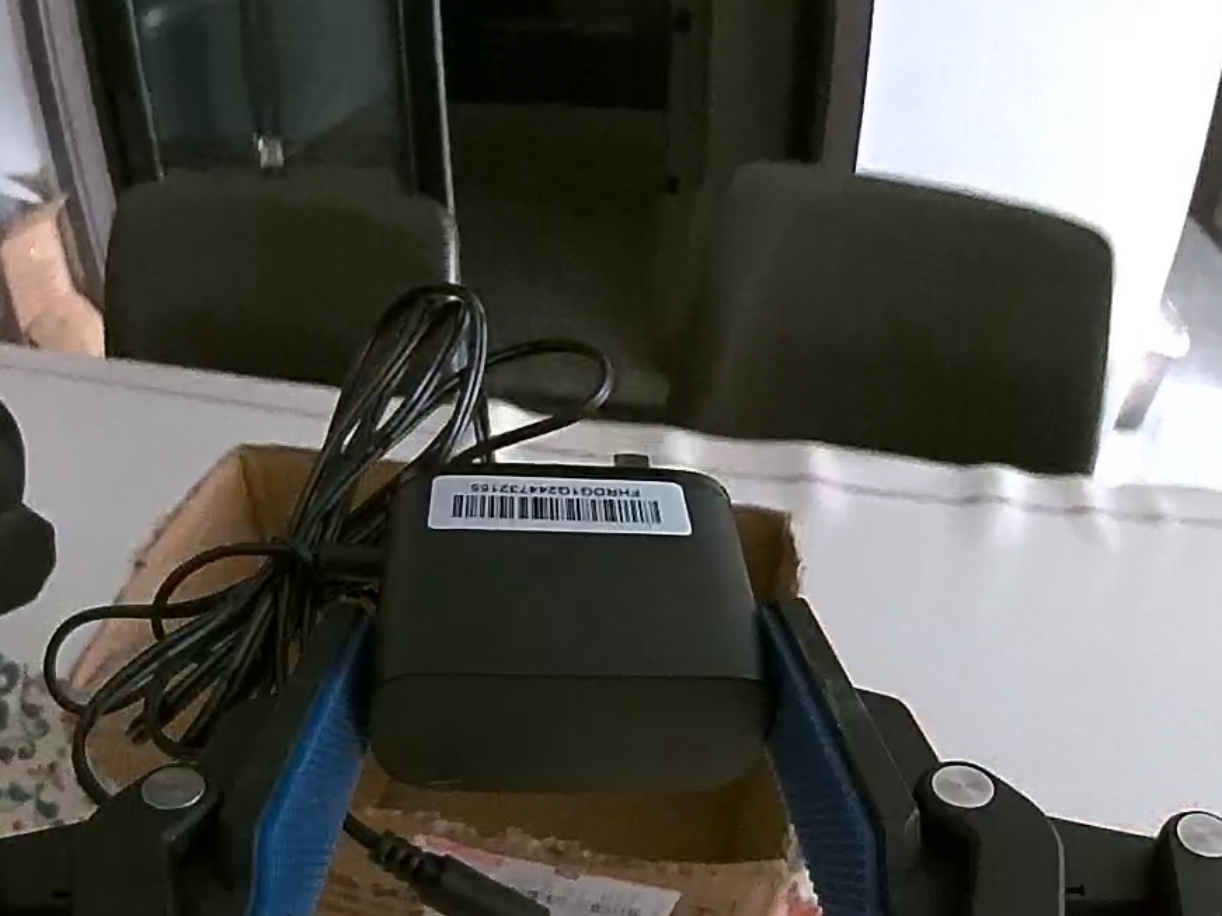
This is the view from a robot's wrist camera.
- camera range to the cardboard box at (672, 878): 7.9 inches
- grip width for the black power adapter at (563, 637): 1.9 inches
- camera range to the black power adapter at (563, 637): 4.1 inches
